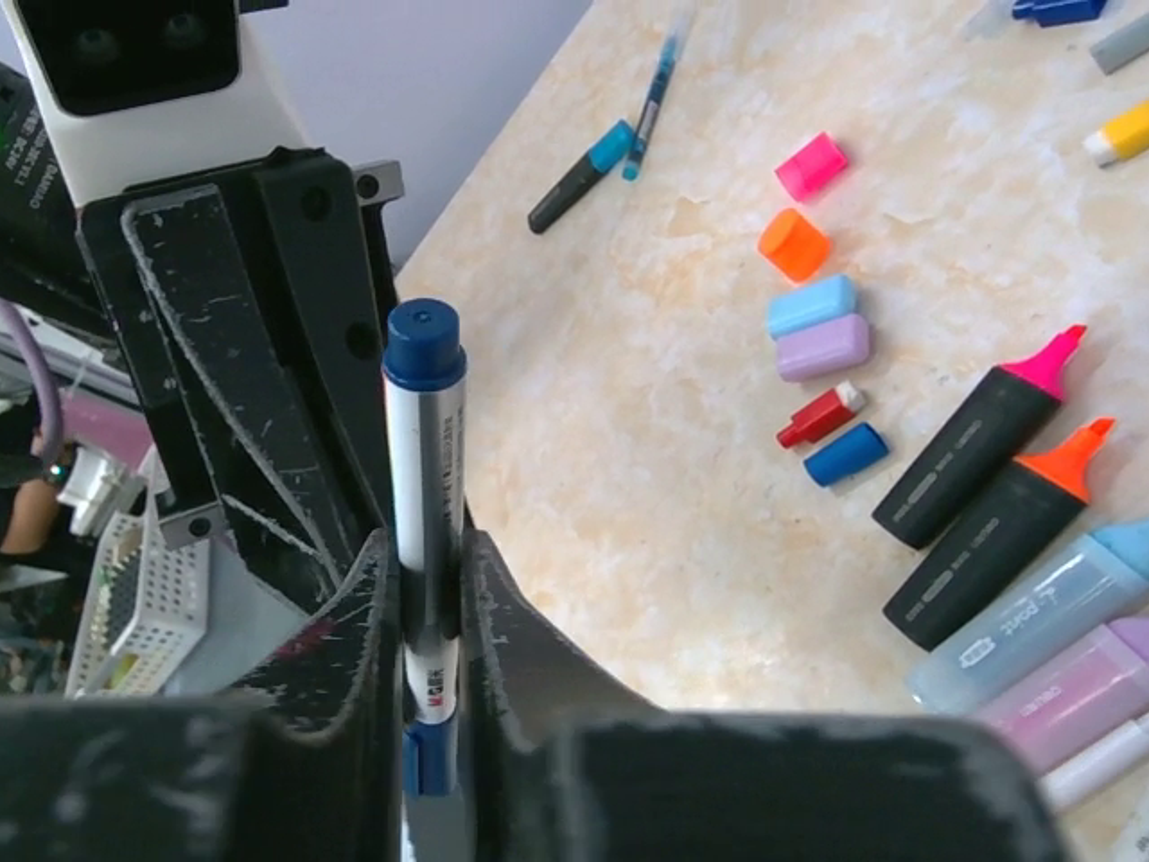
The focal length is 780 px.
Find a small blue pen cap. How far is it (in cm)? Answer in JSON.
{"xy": [859, 448], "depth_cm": 32.7}
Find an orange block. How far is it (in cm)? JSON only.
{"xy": [794, 243], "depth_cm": 38.4}
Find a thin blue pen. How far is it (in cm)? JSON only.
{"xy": [674, 43], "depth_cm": 57.1}
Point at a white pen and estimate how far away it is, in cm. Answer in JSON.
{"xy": [424, 354], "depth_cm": 9.4}
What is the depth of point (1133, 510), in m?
0.254
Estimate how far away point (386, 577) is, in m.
0.113
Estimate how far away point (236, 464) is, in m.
0.196
